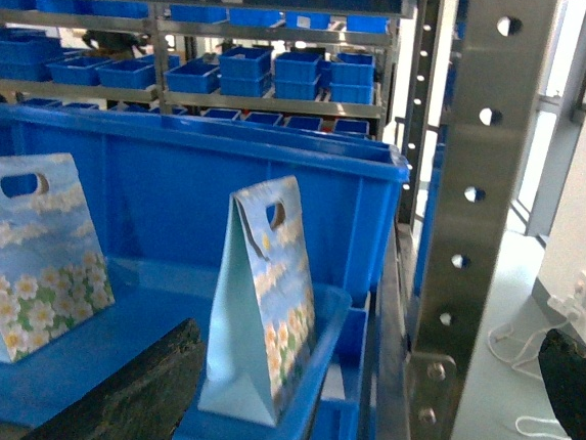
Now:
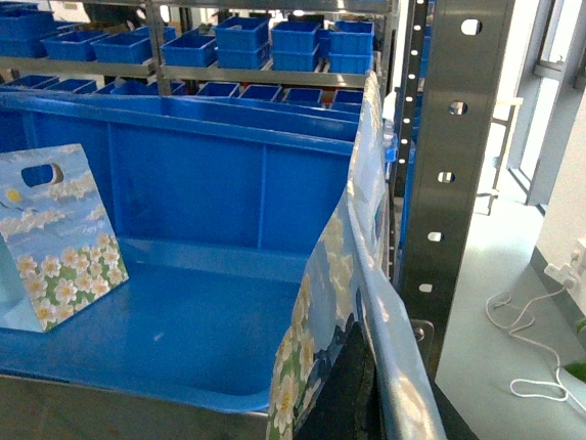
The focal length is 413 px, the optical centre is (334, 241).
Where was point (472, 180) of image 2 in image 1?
[504, 198]
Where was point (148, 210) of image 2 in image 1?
[141, 229]
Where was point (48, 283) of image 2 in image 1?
[21, 306]
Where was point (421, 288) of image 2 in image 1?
[442, 318]
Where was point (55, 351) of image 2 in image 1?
[23, 385]
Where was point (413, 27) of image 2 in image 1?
[420, 52]
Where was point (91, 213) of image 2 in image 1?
[77, 229]
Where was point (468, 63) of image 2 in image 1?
[504, 67]
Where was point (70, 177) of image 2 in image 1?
[56, 189]
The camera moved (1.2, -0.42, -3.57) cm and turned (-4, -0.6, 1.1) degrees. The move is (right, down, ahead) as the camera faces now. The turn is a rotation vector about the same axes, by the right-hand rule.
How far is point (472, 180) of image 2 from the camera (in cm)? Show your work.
Match in image 1: (504, 198)
Lens distortion: small
Corrected for the turn = (504, 198) rotated by (4, 0.6, -1.1) degrees = (510, 165)
Parallax in x = 510 - 472 = 38 px
Pixels from centre = 510 - 334 = 176 px
Depth = (focal length * move right - pixels from centre * move ahead) / parallax = (413 * 1.2 - 176 * (-3.57)) / 38 = (495.6 - (-628.32)) / 38 = 1123.92 / 38 = 29.6 cm
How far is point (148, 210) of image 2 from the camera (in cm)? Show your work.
Match in image 1: (141, 229)
Lens distortion: small
Corrected for the turn = (141, 229) rotated by (4, 0.6, -1.1) degrees = (145, 204)
Parallax in y = 204 - 210 = -6 px, too small to triangulate
Depth by eye ≈ 51.1 cm
